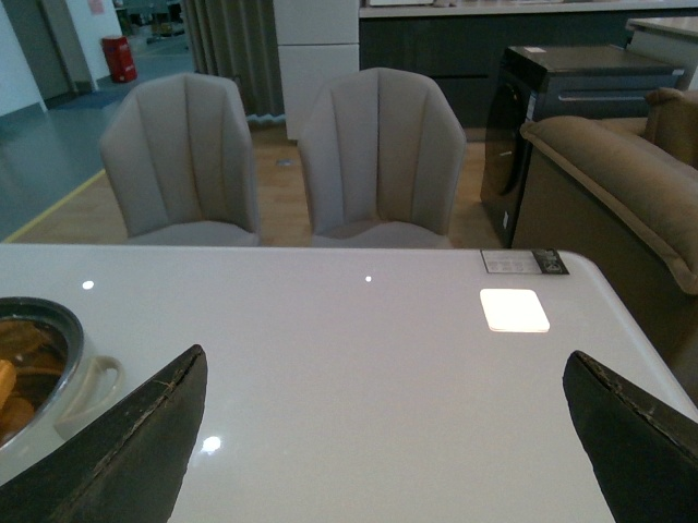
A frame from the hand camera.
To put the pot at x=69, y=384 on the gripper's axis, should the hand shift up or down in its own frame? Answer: down
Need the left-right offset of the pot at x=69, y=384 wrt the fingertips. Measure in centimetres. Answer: 24.6 centimetres to the left
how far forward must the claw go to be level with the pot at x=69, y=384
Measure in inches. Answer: ~7.4 inches
